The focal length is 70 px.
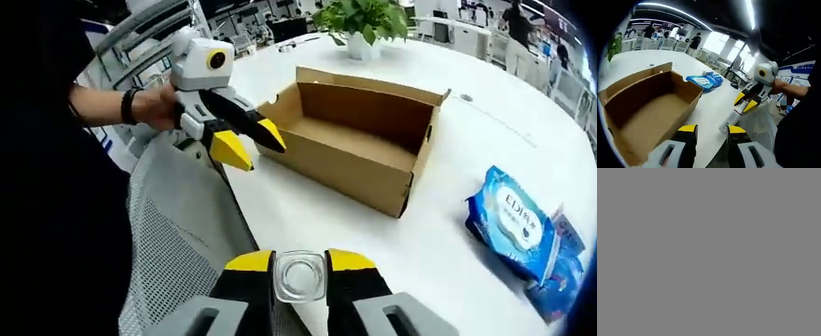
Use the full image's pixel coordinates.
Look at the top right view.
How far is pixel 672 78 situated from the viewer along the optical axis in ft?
0.840

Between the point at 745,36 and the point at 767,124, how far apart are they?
441.4cm

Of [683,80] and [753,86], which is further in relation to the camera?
[683,80]

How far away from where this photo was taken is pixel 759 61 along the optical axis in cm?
306.1

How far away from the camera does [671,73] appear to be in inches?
9.74

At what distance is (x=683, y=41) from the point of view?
2365mm

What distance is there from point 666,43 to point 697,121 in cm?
279.4

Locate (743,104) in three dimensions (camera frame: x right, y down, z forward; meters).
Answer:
(0.089, 0.041, 0.197)

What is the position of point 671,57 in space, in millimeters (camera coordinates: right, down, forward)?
(-432, -351, 626)

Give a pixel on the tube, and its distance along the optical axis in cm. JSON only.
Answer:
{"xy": [732, 120], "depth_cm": 19.9}

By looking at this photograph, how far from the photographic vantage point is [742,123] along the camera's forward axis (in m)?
0.310

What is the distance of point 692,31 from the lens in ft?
13.407

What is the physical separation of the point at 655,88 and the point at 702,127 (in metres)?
0.219

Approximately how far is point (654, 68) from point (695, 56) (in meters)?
3.598

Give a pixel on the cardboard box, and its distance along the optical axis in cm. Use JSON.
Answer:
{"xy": [649, 105], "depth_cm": 17.7}

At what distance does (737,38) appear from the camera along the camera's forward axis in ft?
11.001

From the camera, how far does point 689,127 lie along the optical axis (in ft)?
0.288

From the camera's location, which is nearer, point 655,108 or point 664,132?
point 664,132

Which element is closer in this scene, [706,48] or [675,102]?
[675,102]
